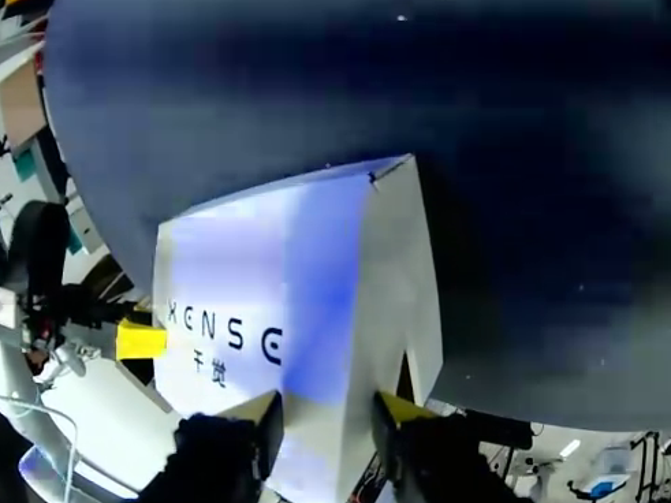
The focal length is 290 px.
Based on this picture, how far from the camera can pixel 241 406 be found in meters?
0.087

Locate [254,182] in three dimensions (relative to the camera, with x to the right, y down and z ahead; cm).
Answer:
(-5.2, -4.6, 17.8)

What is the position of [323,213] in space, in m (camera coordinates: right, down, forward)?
(-0.004, -0.013, 0.100)

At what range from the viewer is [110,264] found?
2043mm

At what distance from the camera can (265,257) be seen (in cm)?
11.6

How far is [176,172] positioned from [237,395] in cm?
19.3

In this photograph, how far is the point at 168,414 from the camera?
2712mm

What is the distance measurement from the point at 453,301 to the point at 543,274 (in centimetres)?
5.5

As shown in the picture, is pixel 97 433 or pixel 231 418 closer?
pixel 231 418

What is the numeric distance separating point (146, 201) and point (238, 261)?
0.797 feet

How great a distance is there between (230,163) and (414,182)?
4.89 inches

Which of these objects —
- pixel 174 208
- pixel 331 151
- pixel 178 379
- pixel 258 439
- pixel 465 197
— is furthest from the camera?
pixel 174 208

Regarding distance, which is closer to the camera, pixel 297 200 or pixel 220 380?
pixel 297 200

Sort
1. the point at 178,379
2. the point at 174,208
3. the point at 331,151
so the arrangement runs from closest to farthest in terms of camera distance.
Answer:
the point at 331,151 < the point at 178,379 < the point at 174,208

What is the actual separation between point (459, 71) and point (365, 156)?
0.201 feet

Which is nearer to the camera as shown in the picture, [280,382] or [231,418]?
[231,418]

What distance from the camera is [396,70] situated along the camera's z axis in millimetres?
101

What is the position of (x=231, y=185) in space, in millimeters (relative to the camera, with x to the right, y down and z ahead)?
(-73, -49, 191)

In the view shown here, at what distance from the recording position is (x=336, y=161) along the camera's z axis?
142mm

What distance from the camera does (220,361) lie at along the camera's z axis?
0.429ft

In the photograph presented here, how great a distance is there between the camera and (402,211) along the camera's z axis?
111 millimetres

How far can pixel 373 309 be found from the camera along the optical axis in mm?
98

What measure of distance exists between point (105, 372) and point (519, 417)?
3535 mm
